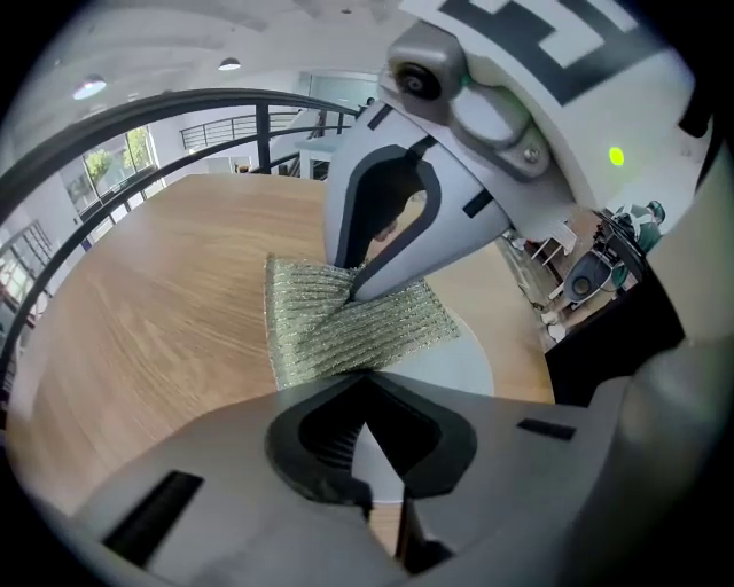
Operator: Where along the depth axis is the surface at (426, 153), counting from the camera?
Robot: 8 cm.
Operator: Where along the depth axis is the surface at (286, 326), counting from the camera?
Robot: 9 cm.
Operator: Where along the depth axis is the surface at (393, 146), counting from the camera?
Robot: 9 cm.
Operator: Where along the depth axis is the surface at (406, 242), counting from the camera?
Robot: 10 cm.
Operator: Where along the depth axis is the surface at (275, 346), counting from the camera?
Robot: 9 cm.
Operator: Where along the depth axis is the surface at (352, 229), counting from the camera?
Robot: 12 cm.
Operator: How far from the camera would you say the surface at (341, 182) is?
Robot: 11 cm.
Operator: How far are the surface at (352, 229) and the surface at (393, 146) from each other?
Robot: 6 cm.
